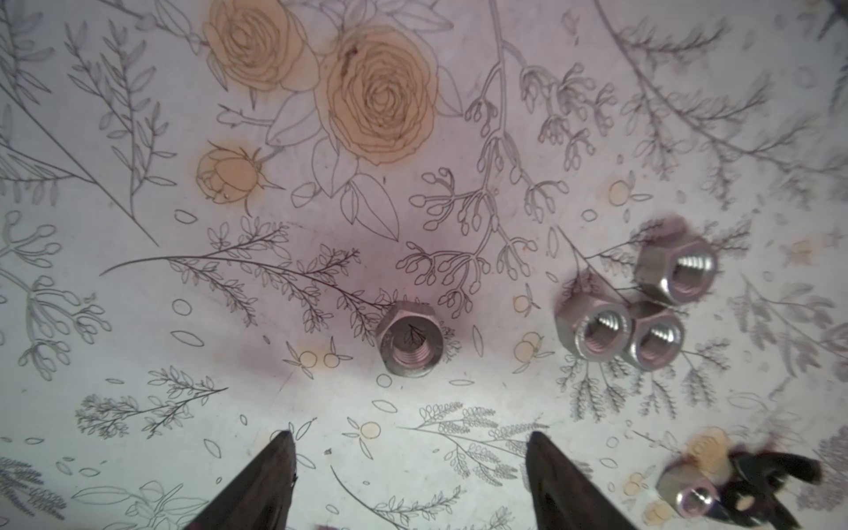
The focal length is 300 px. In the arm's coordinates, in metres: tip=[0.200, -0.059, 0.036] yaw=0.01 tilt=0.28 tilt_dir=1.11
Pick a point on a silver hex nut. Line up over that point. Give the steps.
Silver hex nut: pixel (410, 339)
Spot straight below the gripper: (399, 390)
Gap right in the picture ≈ 0.003 m
Gap up in the picture ≈ 0.026 m
Picture right, in the arm's axes = (cos(yaw), sin(yaw)) = (cos(0.01), sin(0.01)) = (1.000, 0.010)
Picture up, in the arm's axes = (-sin(yaw), cos(yaw)) = (-0.010, 1.000)
Move = gap right * picture right + gap up * picture up = 0.003 * (1.000, 0.010) + 0.026 * (-0.010, 1.000) = (0.003, 0.026) m
Target = tip + move = (0.200, -0.059) + (0.003, 0.026) = (0.203, -0.033) m
Length of the move = sqrt(0.003^2 + 0.026^2) = 0.026 m
Lined up before moving (within 0.02 m)? 0.026 >= 0.02, so no
